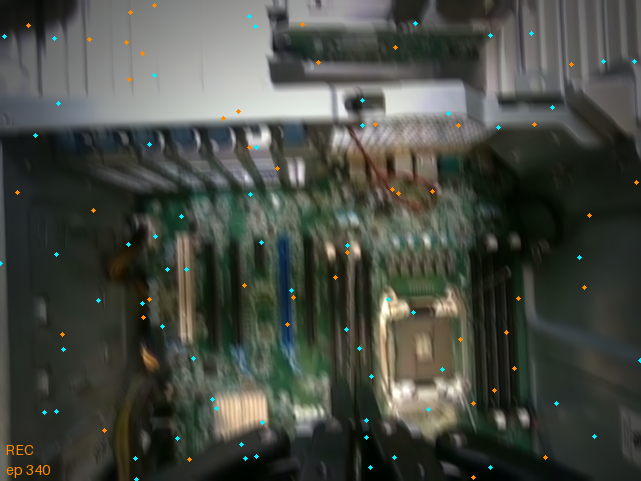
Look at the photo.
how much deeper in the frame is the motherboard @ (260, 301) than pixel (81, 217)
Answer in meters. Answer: 0.084 meters
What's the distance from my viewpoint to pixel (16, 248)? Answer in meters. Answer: 0.191 meters
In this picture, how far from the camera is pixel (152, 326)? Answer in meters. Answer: 0.329 meters
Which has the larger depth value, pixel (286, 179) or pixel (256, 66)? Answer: Pixel (256, 66)
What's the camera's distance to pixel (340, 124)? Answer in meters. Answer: 0.204 meters
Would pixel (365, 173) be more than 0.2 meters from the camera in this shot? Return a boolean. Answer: True
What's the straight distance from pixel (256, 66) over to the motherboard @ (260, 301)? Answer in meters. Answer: 0.212 meters
